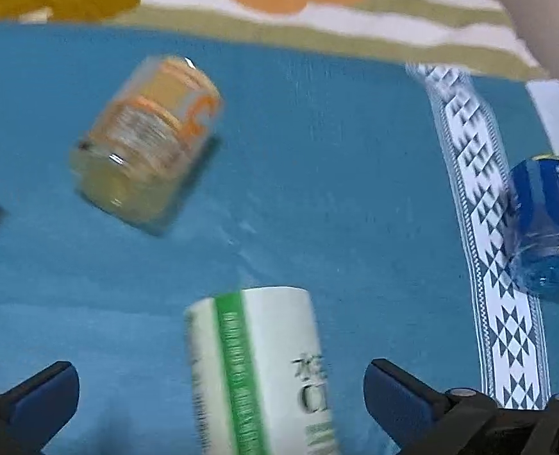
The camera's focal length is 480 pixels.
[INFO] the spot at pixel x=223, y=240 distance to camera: 0.280 m
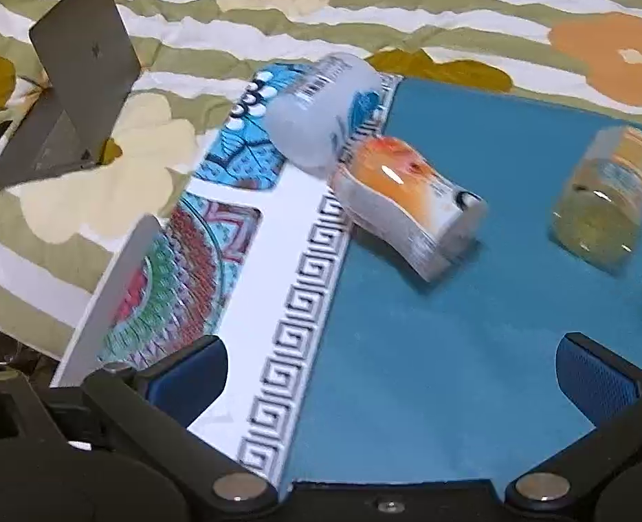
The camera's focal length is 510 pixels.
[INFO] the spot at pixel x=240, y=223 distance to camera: 0.356 m
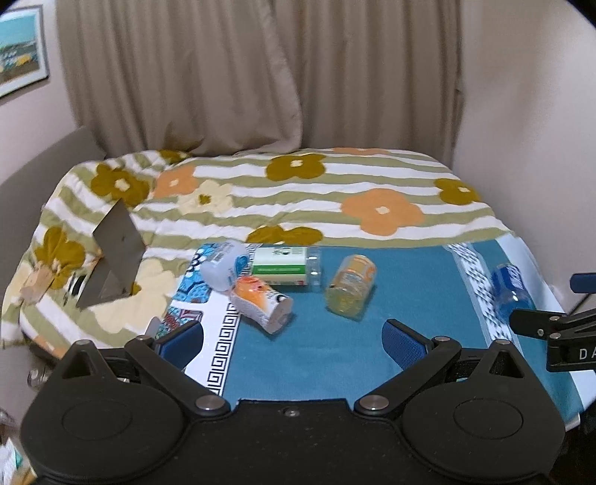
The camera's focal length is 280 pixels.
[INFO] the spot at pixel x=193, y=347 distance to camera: 0.125 m
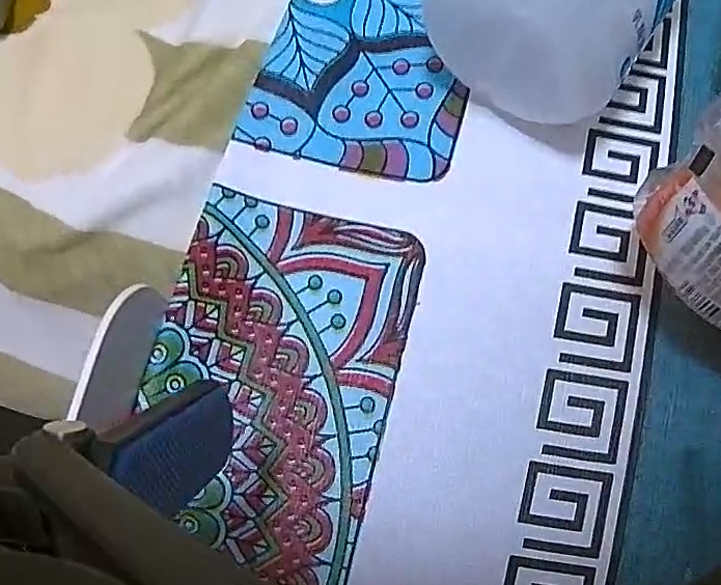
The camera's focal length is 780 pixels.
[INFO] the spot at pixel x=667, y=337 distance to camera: 0.198 m
